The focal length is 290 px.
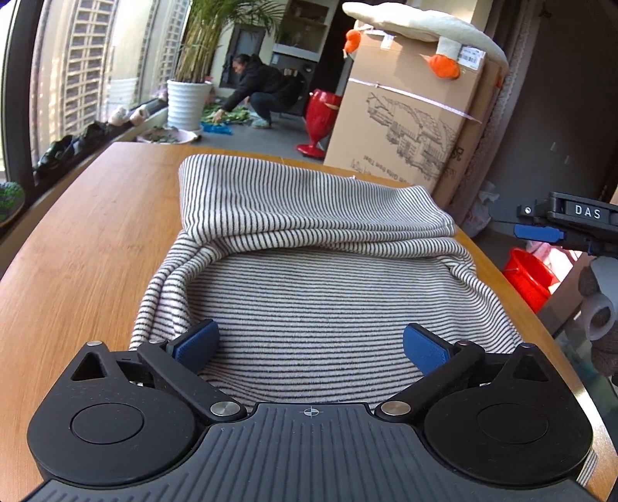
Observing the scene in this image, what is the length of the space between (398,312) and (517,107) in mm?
1977

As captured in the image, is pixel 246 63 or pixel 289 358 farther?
pixel 246 63

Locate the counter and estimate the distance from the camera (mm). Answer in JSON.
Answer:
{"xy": [89, 247], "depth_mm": 175}

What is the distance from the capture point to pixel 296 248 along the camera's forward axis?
229 mm

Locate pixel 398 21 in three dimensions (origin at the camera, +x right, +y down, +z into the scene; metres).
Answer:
(0.245, -0.647, 0.579)

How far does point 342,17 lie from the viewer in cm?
283.5

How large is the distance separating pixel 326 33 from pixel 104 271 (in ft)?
13.570

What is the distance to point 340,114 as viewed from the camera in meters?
0.983

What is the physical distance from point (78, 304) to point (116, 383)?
0.121m

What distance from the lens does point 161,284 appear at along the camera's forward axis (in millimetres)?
144

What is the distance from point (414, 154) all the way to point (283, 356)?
0.774 m

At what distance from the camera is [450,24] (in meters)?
0.498

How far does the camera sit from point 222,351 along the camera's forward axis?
5.46 inches

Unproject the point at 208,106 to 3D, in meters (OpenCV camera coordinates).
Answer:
(-1.098, -1.606, 2.694)

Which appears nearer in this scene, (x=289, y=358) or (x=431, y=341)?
(x=431, y=341)

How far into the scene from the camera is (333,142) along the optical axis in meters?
1.043

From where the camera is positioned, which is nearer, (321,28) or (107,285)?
(107,285)

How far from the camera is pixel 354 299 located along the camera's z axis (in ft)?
0.643
